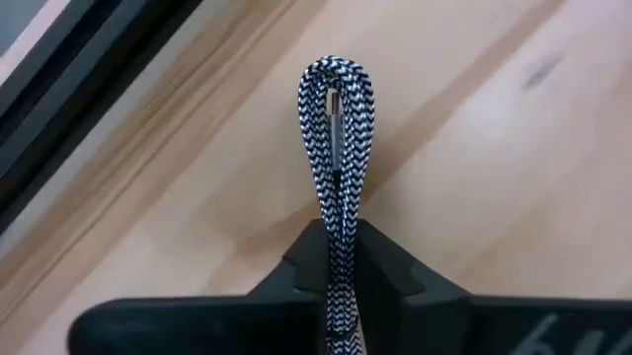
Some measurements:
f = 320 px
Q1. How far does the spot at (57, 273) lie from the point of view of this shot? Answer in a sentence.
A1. Along the camera's viewing axis, the spot at (57, 273) is 5.2 in out.

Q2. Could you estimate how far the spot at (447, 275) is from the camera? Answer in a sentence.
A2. From the lens, the spot at (447, 275) is about 4.8 in away.

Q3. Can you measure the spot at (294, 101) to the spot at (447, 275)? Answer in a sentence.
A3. Between the spot at (294, 101) and the spot at (447, 275), the distance is 3.5 in.

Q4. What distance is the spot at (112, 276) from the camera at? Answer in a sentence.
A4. The z-distance from the camera to the spot at (112, 276) is 5.2 in.

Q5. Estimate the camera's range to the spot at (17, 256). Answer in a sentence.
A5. Along the camera's viewing axis, the spot at (17, 256) is 5.1 in out.

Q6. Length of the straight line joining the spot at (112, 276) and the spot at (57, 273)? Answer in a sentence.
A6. The 3D distance between the spot at (112, 276) and the spot at (57, 273) comes to 1.0 in.

